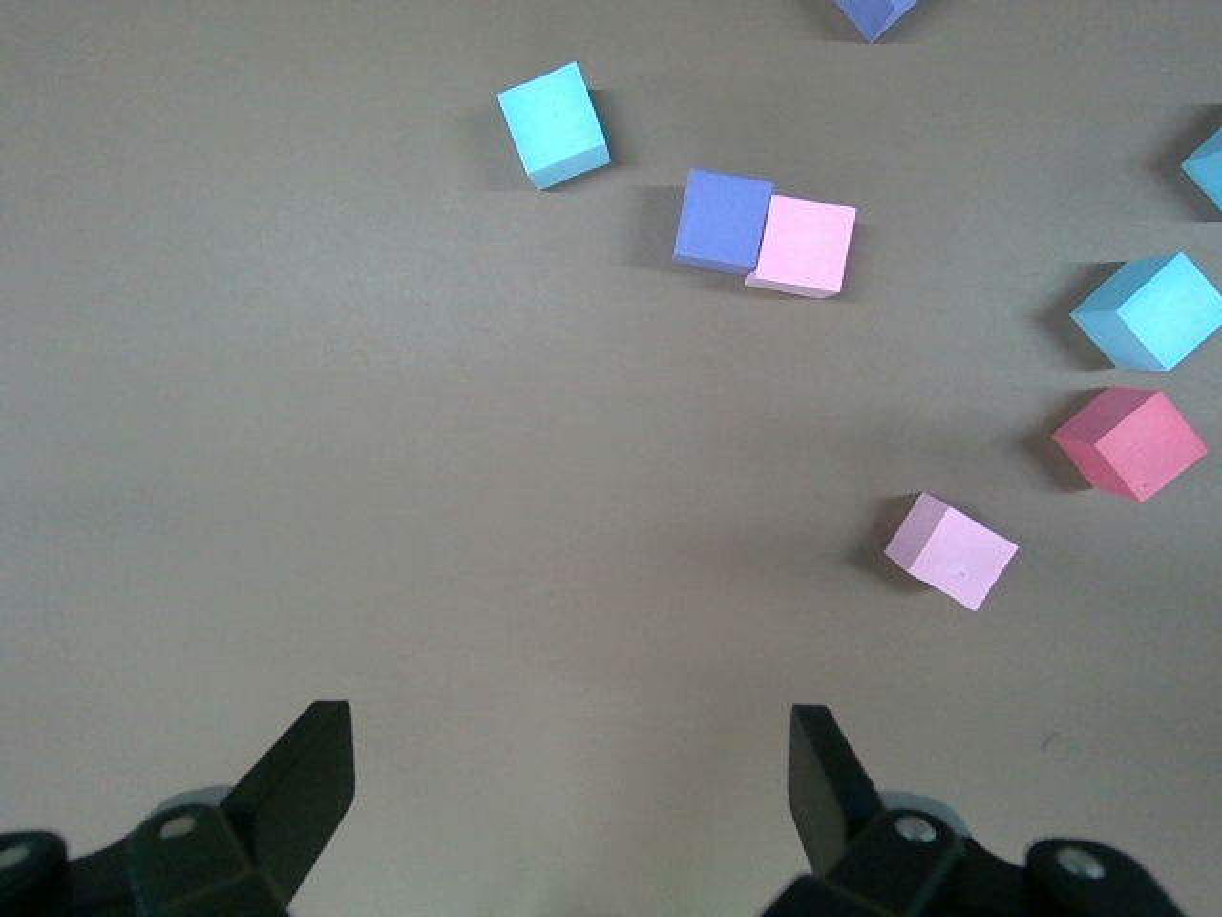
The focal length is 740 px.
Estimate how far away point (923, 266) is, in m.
0.59
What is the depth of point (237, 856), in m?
0.10
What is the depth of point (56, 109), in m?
0.59
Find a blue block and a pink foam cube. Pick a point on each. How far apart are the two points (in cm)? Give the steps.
Blue block: pixel (548, 109), depth ≈ 52.5 cm
Pink foam cube: pixel (804, 253), depth ≈ 53.1 cm
Offset in the image plane ≈ 20.9 cm
Depth offset = 53.1 - 52.5 = 0.6 cm
Distance = √(offset in the image plane² + depth offset²) = √(20.9² + 0.6²) = 20.9 cm
